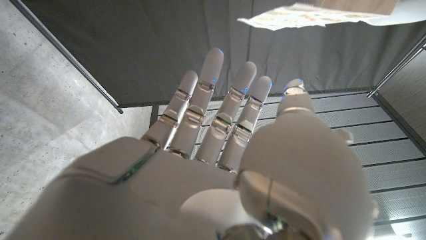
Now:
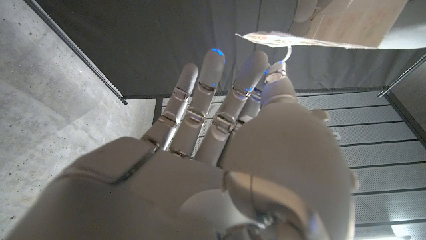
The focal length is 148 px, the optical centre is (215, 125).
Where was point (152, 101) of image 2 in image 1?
[148, 110]
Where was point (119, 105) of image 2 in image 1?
[114, 114]
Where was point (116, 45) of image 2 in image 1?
[112, 53]
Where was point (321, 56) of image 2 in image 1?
[311, 59]
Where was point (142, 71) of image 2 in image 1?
[138, 79]
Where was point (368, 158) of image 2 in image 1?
[363, 158]
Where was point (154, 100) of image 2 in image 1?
[150, 109]
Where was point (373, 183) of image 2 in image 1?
[369, 182]
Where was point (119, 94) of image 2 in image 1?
[114, 102]
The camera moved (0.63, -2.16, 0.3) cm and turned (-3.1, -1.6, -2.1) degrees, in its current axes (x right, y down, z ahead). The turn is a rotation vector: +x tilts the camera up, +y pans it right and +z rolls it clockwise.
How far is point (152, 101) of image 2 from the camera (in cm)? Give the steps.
Match in image 1: (148, 110)
Lens distortion: small
With the camera's turn undone = (148, 110) rotated by (3.1, 1.6, 2.1) degrees = (153, 100)
Shift in x = 153 - 152 = 1 px, too small to triangulate
Estimated depth ≈ 161.9 cm
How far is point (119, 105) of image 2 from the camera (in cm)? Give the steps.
Match in image 1: (114, 114)
Lens distortion: small
With the camera's turn undone = (114, 114) rotated by (3.1, 1.6, 2.1) degrees = (120, 103)
Shift in y = 103 - 105 = -2 px, too small to triangulate
Estimated depth ≈ 106.5 cm
